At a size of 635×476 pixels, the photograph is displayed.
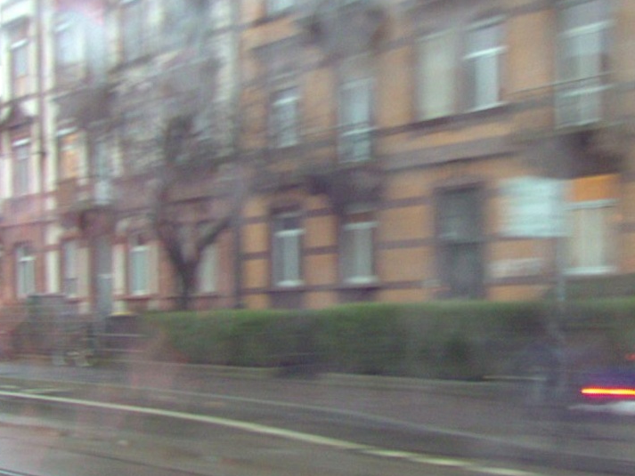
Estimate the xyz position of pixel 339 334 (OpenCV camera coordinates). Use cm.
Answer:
(39, 161, 1517)

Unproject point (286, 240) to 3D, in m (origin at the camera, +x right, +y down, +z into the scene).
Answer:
(-0.90, 0.10, 26.02)

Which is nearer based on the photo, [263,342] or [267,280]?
[263,342]

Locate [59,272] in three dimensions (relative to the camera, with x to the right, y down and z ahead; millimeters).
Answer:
(-9181, 1235, 31940)

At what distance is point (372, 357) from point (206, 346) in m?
4.83

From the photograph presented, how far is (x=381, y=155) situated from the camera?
21.5m

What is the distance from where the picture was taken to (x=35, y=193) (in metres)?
32.9

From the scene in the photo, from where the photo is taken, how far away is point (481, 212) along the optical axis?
72.4 feet

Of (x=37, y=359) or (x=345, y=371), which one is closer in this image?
(x=345, y=371)

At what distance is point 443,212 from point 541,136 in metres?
3.25

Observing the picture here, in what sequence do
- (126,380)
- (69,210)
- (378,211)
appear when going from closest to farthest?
(126,380) < (378,211) < (69,210)

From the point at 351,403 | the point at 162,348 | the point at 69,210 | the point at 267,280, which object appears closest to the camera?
the point at 351,403

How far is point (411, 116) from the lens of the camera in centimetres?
2102

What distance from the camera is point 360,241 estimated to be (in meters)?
23.0

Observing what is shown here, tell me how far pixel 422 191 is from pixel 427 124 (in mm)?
1510

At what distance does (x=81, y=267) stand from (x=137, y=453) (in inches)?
262

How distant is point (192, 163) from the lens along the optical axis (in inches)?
716

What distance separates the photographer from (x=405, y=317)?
46.0ft

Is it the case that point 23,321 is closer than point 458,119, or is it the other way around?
point 458,119

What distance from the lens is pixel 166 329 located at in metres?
19.3

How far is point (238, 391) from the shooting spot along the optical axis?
13.6 metres

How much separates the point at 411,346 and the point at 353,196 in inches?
353

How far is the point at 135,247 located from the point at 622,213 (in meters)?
16.9
